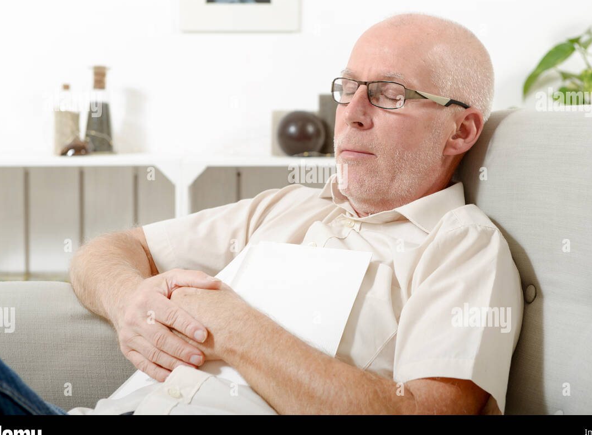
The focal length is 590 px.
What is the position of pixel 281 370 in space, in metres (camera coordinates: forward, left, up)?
(0.87, 0.02, -0.22)

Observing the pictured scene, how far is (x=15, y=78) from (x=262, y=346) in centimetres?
209

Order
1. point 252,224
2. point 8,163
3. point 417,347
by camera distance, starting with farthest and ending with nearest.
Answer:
point 8,163 → point 252,224 → point 417,347

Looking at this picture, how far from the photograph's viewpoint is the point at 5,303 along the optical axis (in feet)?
3.80

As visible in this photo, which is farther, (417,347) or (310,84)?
(310,84)

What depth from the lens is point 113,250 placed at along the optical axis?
1251 mm

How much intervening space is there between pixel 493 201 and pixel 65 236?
1970 millimetres

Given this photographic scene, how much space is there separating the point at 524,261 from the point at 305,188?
535mm

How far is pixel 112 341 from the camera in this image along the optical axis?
45.8 inches

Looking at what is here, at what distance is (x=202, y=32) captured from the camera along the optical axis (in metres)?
2.43

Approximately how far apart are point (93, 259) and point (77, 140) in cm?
116

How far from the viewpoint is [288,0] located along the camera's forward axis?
2.38 m

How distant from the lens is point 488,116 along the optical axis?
1.17 meters

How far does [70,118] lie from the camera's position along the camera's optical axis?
7.46 feet

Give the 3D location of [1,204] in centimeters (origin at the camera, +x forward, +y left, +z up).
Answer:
(253, 124, 5)

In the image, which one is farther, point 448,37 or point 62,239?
point 62,239

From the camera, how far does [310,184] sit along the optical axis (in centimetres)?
231

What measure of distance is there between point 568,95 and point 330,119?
0.92 meters

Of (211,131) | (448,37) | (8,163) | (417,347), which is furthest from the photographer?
(211,131)

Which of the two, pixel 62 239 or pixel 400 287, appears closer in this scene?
pixel 400 287

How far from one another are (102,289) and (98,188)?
148 centimetres

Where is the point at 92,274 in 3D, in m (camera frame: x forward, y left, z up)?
(1.17, 0.40, -0.11)

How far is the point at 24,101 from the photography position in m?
2.50
